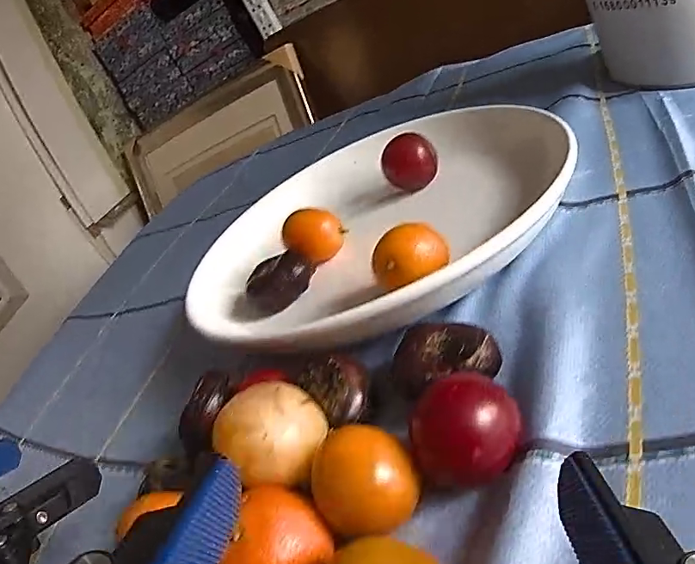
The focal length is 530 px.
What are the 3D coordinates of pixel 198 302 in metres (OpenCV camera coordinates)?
(-0.093, 0.012, 0.321)

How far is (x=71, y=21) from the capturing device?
1432 mm

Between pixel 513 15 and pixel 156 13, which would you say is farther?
pixel 156 13

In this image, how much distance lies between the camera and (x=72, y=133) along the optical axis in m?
1.447

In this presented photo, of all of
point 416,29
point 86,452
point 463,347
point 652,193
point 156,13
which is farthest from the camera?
point 156,13

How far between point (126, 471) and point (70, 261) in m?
1.335

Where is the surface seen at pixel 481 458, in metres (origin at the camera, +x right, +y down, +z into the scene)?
(0.042, 0.055, 0.156)

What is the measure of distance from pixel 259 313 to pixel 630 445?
229mm

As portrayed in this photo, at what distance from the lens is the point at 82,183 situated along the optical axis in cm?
147.3

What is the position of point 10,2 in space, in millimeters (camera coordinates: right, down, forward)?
(-1066, -883, 1233)

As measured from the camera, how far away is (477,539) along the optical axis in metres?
0.151

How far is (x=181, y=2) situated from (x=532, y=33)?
1.084 m

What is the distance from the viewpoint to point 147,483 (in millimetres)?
219

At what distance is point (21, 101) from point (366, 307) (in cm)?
156.1

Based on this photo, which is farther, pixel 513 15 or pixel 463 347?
pixel 513 15

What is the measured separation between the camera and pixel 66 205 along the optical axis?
1.422m

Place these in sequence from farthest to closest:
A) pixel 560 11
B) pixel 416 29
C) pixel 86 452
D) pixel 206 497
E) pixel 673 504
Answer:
pixel 416 29, pixel 560 11, pixel 86 452, pixel 673 504, pixel 206 497

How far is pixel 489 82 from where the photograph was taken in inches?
20.92

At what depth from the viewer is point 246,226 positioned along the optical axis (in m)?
0.406

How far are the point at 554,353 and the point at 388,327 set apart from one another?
0.238 feet

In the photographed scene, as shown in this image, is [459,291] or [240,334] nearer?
[459,291]

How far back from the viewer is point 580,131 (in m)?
0.347

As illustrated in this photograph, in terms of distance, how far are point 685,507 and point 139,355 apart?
38.9 cm
